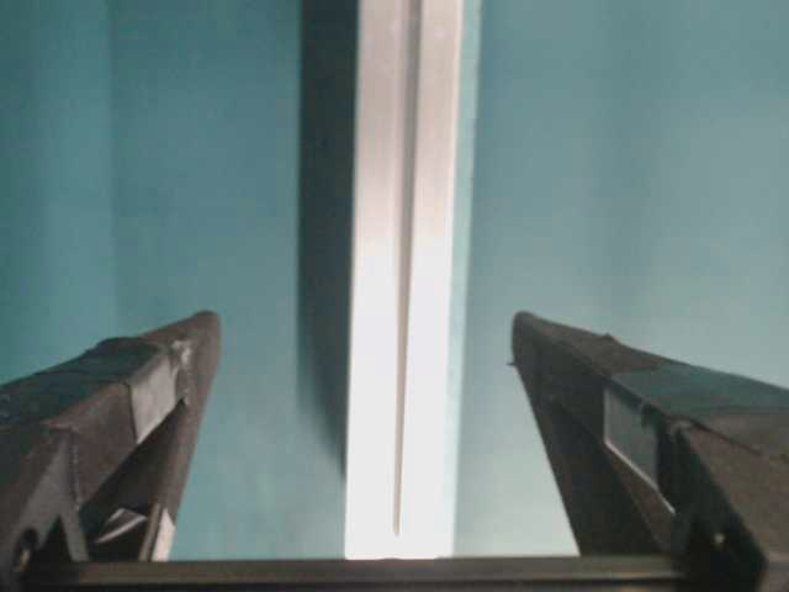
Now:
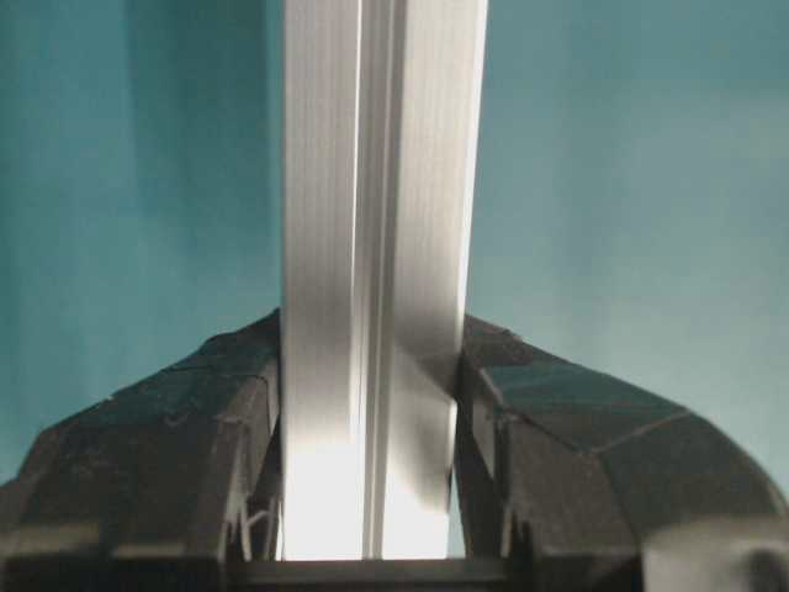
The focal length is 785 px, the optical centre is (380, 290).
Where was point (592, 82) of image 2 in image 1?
[622, 113]
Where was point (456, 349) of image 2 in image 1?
moved
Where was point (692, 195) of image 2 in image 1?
[737, 238]
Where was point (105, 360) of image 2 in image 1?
hidden
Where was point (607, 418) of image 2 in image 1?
on the gripper
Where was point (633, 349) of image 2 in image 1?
hidden
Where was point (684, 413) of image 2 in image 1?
on the gripper
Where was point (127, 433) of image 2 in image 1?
on the gripper
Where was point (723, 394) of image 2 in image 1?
hidden
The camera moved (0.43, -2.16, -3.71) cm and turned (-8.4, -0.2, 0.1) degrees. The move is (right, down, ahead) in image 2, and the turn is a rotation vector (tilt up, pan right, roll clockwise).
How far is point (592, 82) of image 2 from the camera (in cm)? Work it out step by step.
Same point in image 1: (622, 113)
Lens distortion: small
Without the rotation = (622, 113) rotated by (8.4, 0.2, -0.1) degrees = (636, -14)
Disparity in y = -14 - 82 = -96 px
Pixels from centre = -14 - 290 = -304 px
Depth = (focal length × move down - pixels from centre × move ahead) / disparity = (785 × (-2.16) - (-304) × (-3.71)) / (-96) = (-1695.6 - 1127.84) / (-96) = -2823.44 / (-96) = 29.4 cm
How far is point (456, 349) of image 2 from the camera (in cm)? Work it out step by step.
Same point in image 1: it moved, so can't triangulate
Depth ≈ 13.4 cm
